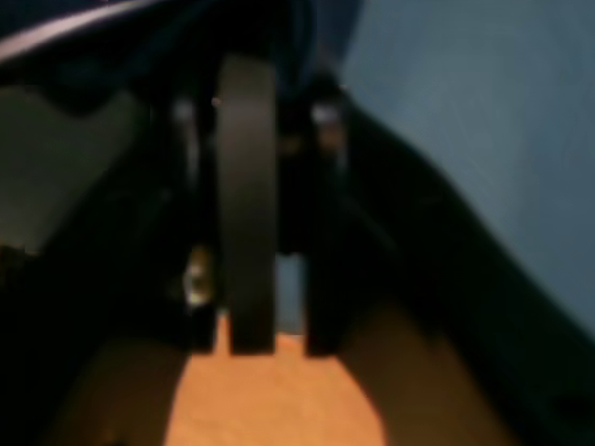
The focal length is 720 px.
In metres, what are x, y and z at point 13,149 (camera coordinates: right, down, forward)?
(-0.087, -0.023, 0.216)

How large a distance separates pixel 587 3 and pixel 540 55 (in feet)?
0.07

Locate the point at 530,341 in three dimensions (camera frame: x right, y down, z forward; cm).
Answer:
(2.0, 1.0, 6.5)

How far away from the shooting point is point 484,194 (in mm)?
210

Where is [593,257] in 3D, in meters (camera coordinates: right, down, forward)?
(0.085, 0.009, 0.211)

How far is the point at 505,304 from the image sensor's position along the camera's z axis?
0.07 meters

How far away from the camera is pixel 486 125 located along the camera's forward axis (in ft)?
0.68

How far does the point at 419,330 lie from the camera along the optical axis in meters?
0.07

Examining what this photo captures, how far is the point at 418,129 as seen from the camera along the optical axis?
0.684 ft

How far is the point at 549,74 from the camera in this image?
0.673 feet

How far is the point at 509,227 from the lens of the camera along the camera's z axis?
0.21 metres

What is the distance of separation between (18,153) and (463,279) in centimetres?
17.8

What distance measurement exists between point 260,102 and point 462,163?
5.10 inches

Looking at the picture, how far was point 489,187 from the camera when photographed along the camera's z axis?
0.21 m

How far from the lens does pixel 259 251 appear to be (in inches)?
3.76
